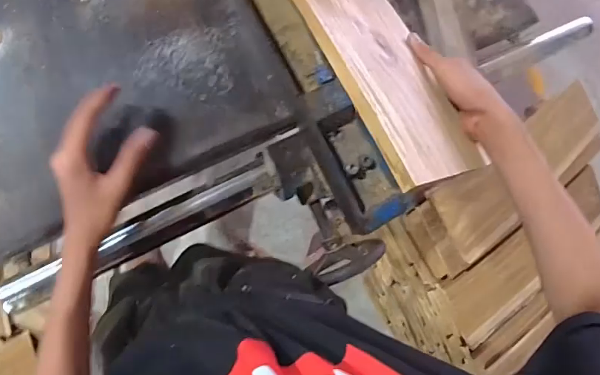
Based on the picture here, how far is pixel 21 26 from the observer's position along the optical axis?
19.54 inches

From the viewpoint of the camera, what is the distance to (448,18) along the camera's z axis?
0.667m

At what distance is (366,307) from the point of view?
4.605 ft

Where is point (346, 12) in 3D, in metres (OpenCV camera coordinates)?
(0.047, -0.171, 0.422)

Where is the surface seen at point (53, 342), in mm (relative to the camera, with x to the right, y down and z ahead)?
(-237, 153, 376)

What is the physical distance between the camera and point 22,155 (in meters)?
0.484

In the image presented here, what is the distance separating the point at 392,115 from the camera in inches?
14.45

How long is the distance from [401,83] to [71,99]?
39.4 cm

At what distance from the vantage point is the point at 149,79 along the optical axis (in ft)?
1.786

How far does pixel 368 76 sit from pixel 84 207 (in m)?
0.293

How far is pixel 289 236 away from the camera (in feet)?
4.740

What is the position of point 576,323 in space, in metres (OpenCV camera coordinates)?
(0.245, 0.119, 0.335)

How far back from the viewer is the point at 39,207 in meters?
0.487

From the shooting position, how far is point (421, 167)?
353 mm
